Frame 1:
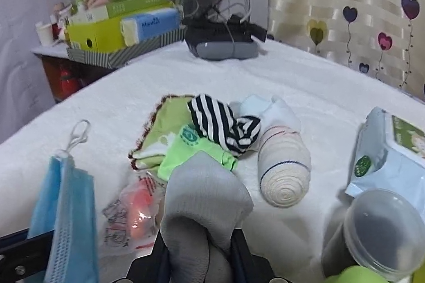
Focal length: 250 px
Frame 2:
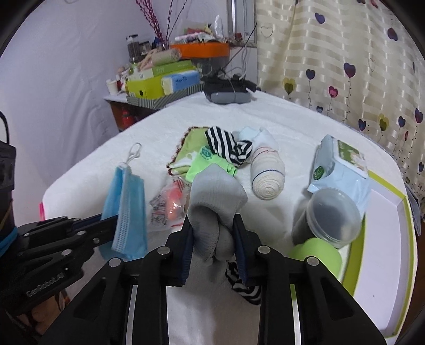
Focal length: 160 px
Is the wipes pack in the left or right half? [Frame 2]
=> Right.
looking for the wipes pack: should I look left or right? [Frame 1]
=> Right.
